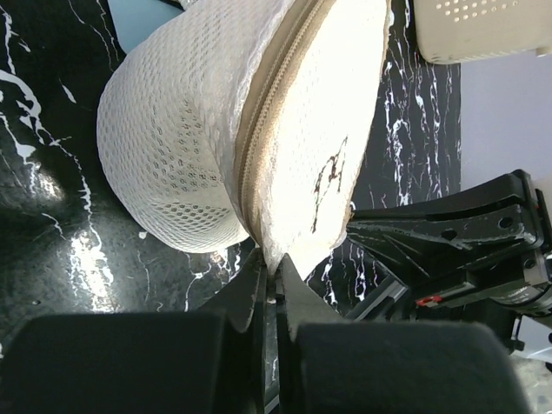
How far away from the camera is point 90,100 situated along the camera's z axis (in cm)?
20.0

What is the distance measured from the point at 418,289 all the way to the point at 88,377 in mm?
262

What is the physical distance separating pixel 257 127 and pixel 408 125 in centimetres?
44.0

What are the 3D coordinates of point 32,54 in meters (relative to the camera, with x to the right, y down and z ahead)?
(-0.129, -0.081, 0.179)

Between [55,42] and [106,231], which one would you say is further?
[106,231]

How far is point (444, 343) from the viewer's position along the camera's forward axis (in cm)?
3.3

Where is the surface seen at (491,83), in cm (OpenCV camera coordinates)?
(41.2, -23.5, 64.1)

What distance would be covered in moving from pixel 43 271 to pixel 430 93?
550 mm

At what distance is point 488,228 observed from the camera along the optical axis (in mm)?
206

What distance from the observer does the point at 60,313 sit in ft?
0.653

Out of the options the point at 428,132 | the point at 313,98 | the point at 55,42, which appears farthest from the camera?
the point at 428,132

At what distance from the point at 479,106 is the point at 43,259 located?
2.466ft

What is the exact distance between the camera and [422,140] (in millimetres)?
525

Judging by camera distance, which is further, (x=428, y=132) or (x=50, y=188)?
(x=428, y=132)

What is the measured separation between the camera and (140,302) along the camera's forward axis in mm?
234

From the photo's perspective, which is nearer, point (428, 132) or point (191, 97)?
point (191, 97)

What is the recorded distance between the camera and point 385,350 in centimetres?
3.2

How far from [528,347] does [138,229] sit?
18.88 inches

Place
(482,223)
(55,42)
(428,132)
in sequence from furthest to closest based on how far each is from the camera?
1. (428,132)
2. (482,223)
3. (55,42)

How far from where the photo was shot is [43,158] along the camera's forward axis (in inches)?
7.33

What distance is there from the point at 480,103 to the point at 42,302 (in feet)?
2.499

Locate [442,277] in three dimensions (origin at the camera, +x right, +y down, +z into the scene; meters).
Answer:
(0.118, 0.050, 0.238)

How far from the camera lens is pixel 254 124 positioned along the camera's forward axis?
105 mm
